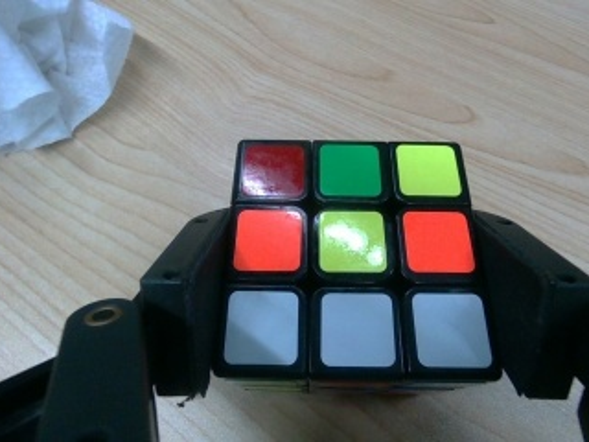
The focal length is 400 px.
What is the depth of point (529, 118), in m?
0.173
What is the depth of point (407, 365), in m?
0.077
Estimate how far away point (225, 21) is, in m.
0.203
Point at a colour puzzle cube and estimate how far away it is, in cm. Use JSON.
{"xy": [354, 315], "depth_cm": 8.1}
